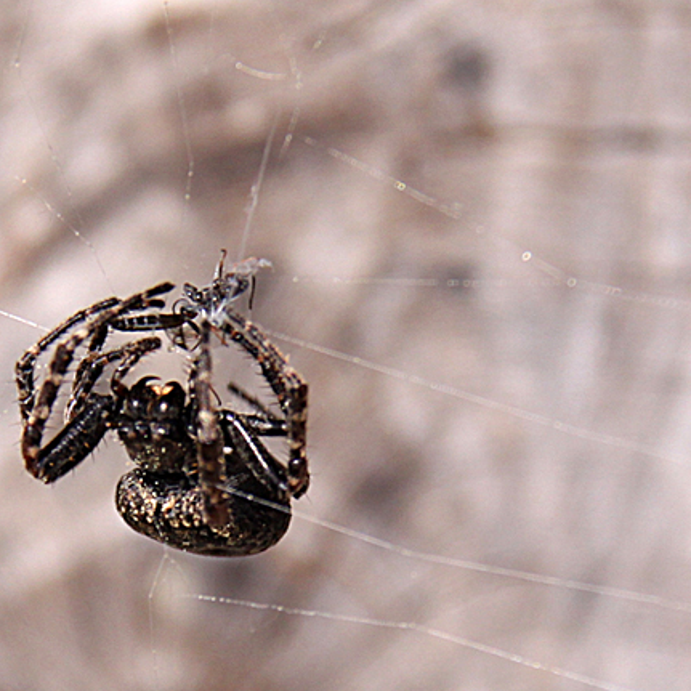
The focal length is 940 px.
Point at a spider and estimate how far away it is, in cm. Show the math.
Pixel: (173, 417)
Edge pixels: (58, 327), (289, 510)
Size in the image = √((289 − 58)² + (510 − 327)²) = 295 px
True size ≈ 1.7 cm
Depth = focal length × true size / size in the image = 940 × 1.7 / 295 = 5.4 cm
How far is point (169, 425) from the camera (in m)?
0.055
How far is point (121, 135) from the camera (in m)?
0.070
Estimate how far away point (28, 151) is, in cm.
7.2
